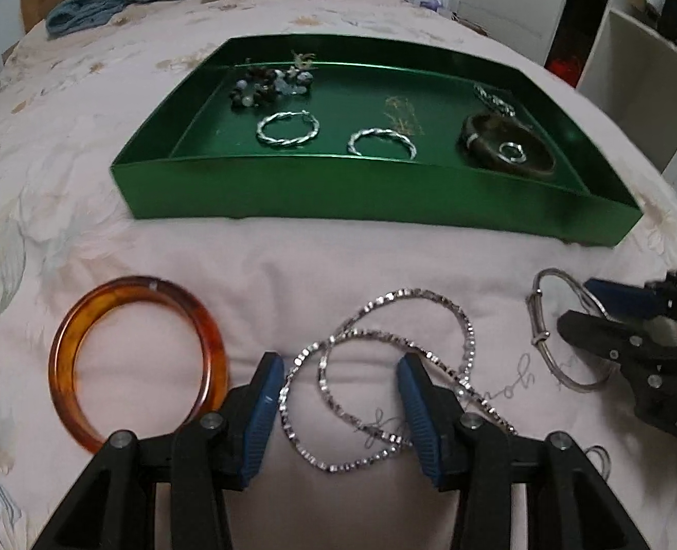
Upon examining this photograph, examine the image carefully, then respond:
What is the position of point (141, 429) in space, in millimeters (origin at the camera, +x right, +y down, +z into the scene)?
(-67, 52, 82)

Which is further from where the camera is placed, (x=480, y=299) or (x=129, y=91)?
(x=129, y=91)

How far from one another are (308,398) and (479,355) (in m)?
0.064

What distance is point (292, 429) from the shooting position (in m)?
0.089

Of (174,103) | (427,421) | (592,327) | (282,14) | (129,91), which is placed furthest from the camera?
(282,14)

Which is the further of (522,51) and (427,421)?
(522,51)

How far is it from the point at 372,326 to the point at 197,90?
20.6cm

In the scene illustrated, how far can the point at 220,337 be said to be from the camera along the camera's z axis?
0.103 m

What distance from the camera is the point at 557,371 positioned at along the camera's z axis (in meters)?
0.103

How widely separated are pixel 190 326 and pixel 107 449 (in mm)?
57

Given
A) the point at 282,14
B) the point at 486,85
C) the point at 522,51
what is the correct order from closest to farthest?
the point at 486,85 < the point at 282,14 < the point at 522,51

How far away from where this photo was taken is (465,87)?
0.255 m

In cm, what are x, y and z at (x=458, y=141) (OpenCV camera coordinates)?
(8.1, -9.0, 18.9)

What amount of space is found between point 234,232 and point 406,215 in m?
0.076

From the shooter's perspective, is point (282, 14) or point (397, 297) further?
point (282, 14)

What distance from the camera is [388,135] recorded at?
182 millimetres

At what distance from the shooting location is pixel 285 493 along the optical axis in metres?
0.078

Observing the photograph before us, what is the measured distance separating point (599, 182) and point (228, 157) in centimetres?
23.9

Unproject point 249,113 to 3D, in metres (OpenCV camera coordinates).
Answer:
(-0.062, -0.111, 0.192)

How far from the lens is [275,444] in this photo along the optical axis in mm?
86

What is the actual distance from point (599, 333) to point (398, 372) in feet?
0.310

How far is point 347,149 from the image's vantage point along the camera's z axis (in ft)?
0.560

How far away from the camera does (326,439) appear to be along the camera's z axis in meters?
0.088
